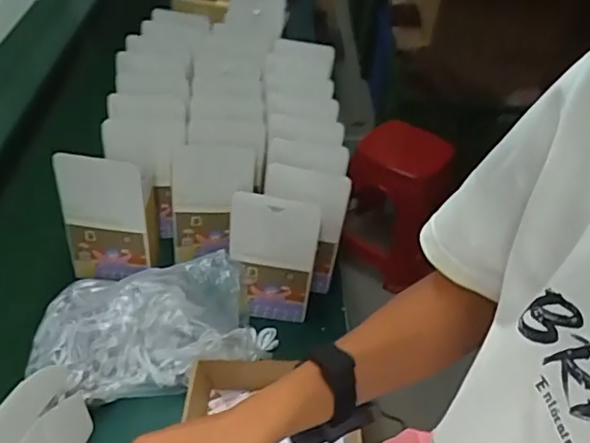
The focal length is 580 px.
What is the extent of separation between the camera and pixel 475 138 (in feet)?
6.49

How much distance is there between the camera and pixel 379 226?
173.4 cm

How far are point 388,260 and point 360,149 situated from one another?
360 mm

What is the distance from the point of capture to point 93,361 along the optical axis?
75.0 cm

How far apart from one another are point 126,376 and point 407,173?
45.64 inches

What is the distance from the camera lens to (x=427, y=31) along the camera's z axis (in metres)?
2.01

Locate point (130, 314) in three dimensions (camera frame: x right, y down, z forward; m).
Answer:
(-0.216, 0.122, 0.761)

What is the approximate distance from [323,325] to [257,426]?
0.47 metres

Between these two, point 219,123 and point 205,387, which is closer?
point 205,387

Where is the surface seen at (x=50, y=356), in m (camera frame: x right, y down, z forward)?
(-0.297, 0.164, 0.703)

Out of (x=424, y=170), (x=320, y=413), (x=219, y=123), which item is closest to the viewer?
(x=320, y=413)

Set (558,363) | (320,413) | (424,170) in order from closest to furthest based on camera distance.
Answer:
(558,363)
(320,413)
(424,170)

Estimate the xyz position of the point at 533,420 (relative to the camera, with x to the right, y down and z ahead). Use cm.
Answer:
(13.5, 11.3, 32.7)

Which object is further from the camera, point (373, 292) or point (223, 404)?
point (373, 292)

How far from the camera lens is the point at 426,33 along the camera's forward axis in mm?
2009

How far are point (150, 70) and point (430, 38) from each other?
4.203 feet

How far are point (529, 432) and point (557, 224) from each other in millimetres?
121

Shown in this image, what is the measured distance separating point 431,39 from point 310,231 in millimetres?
1447

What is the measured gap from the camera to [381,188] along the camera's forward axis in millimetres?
1693

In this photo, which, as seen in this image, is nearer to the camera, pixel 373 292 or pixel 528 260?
pixel 528 260

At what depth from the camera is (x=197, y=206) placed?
0.87m

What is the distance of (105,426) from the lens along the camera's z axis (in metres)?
0.71

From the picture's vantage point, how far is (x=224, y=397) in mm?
758
